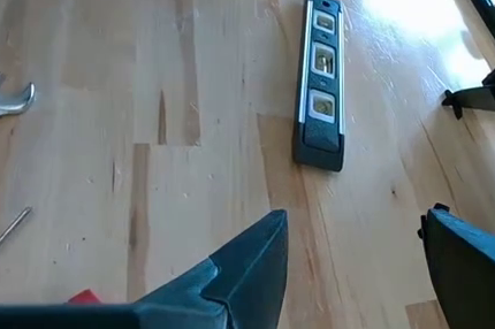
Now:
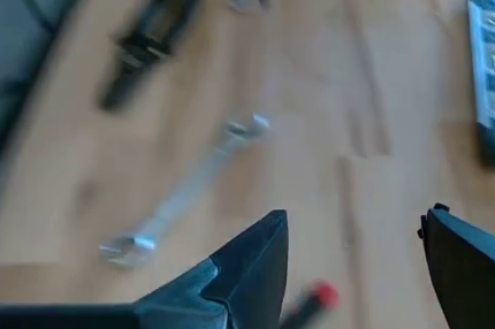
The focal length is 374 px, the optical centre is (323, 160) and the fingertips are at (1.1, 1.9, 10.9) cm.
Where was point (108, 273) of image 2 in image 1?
out of view
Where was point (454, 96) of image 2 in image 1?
[278, 90]
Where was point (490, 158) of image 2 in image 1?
[305, 156]
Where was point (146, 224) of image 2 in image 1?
out of view
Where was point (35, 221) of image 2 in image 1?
out of view
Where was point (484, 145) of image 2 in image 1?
[300, 143]
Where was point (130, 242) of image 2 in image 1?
out of view
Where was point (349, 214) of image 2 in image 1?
[138, 209]
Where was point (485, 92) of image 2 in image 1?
[307, 90]
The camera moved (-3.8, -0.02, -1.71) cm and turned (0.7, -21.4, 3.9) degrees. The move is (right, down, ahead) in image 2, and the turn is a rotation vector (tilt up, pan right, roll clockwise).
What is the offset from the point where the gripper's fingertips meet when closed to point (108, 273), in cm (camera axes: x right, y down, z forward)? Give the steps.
Same point in image 1: out of view, so can't triangulate
Estimated depth ≈ 22.2 cm
Right of the camera ≈ -12.9 cm
Down from the camera ≈ 6.8 cm
From the fingertips = (right, down, depth) − fingertips = (-12.9, 6.8, 22.2) − (1.1, 1.9, 10.9) = (-14.0, 4.9, 11.3) cm
Between the fingers? no
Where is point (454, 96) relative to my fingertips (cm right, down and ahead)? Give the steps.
Same point in image 1: (278, 90)
Lens distortion: small
With the camera's turn undone = (278, 90) rotated by (-0.7, 21.4, -3.9) degrees = (415, 92)
Parallax in x = 415 − 454 = -39 px
Pixels from centre = 415 − 323 = 92 px
Depth = (focal length × move right − pixels from centre × move ahead) ÷ parallax = (374 × (-3.8) − 92 × (-1.71)) ÷ (-39) = (-1421.2 − (-157.32)) ÷ (-39) = -1263.88 ÷ (-39) = 32.4 cm
Right of the camera = (x − centre x) × depth ÷ focal length = (454 − 323) × 32.4 ÷ 374 = 11.3 cm
Down from the camera = (y − centre y) × depth ÷ focal length = (96 − 160) × 32.4 ÷ 374 = -5.5 cm
From the fingertips = (right, down, depth) − fingertips = (11.3, -5.5, 32.4) − (1.1, 1.9, 10.9) = (10.2, -7.4, 21.5) cm
Between the fingers? no
